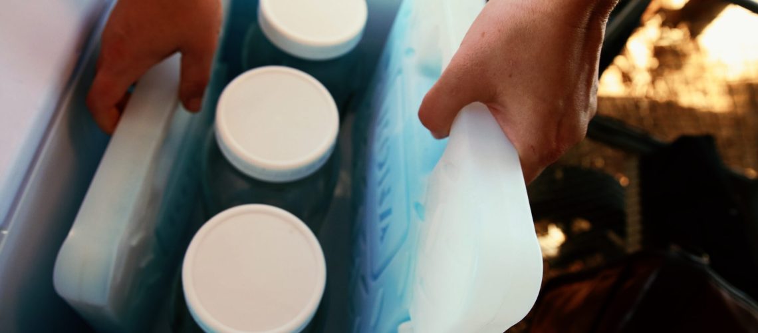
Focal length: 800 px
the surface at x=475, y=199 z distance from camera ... 38 cm.
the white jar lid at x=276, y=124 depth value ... 49 cm.
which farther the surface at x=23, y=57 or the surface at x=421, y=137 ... The surface at x=421, y=137.
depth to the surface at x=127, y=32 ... 43 cm.
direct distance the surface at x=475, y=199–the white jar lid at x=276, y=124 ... 16 cm.
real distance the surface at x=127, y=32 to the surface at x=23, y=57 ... 5 cm.
